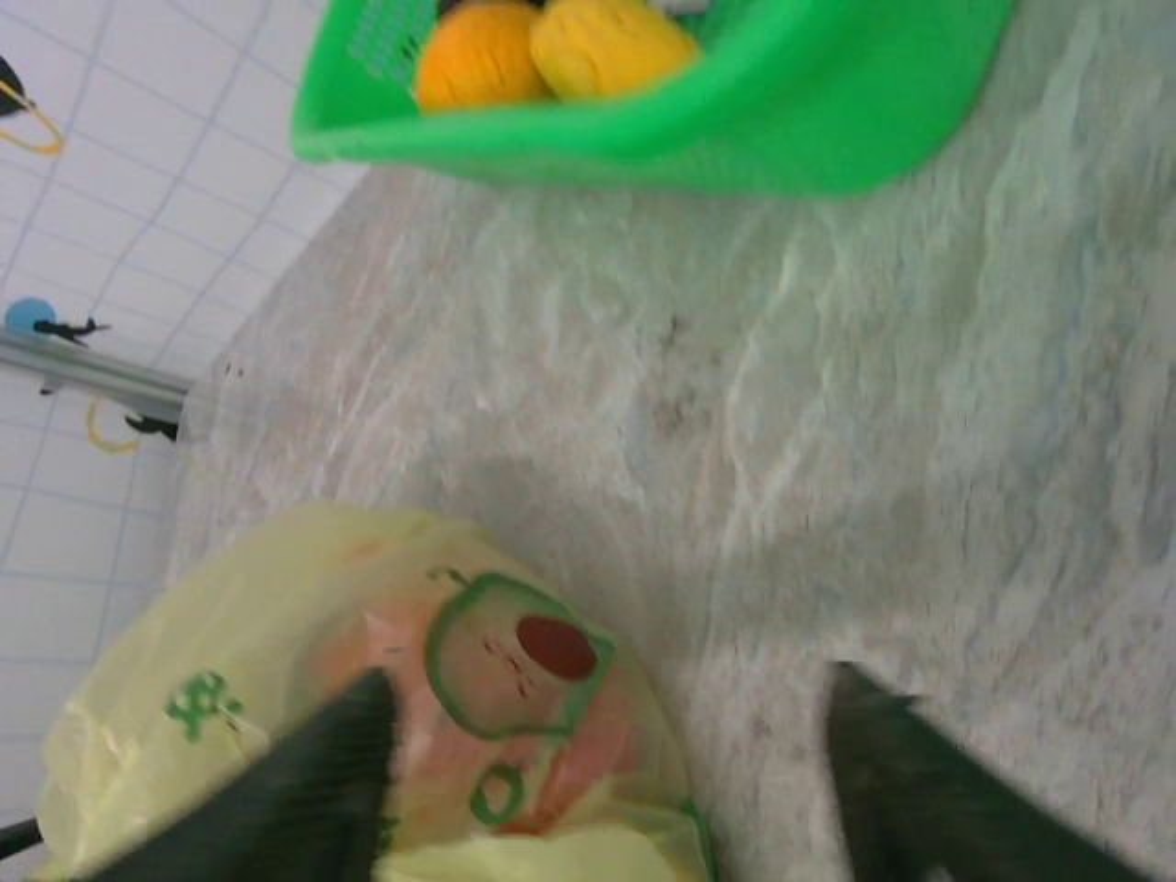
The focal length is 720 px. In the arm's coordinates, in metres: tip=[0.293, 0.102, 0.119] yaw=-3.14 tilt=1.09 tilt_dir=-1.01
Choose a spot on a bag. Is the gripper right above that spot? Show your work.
Bag: at (537, 752)
Going straight down, the gripper lands at: (955, 720)
Offset right in the image ≈ -0.087 m
Offset up in the image ≈ -0.006 m
Image right, in the arm's axes = (cos(yaw), sin(yaw)) = (cos(-3.14), sin(-3.14)) = (-1.000, -0.002)
Image up, in the arm's axes = (-sin(yaw), cos(yaw)) = (0.002, -1.000)
Move = offset right × image right + offset up × image up = -0.087 × (-1.000, -0.002) + (-0.006) × (0.002, -1.000) = (0.087, 0.006) m
Goal = tip + move = (0.293, 0.102) + (0.087, 0.006) = (0.380, 0.108) m
Length of the move = √(0.087² + 0.006²) = 0.087 m
Lined up (within 0.02 m)? 0.087 ≥ 0.02, so no
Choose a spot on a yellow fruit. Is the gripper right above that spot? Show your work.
Yellow fruit: at (594, 46)
Going straight down, the gripper lands at: (955, 720)
Offset right in the image ≈ -0.062 m
Offset up in the image ≈ 0.230 m
Image right, in the arm's axes = (cos(yaw), sin(yaw)) = (cos(-3.14), sin(-3.14)) = (-1.000, -0.002)
Image up, in the arm's axes = (-sin(yaw), cos(yaw)) = (0.002, -1.000)
Move = offset right × image right + offset up × image up = -0.062 × (-1.000, -0.002) + 0.230 × (0.002, -1.000) = (0.062, -0.230) m
Goal = tip + move = (0.293, 0.102) + (0.062, -0.230) = (0.355, -0.128) m
Length of the move = √(0.062² + (-0.230)²) = 0.238 m
Lined up (within 0.02 m)? 0.238 ≥ 0.02, so no
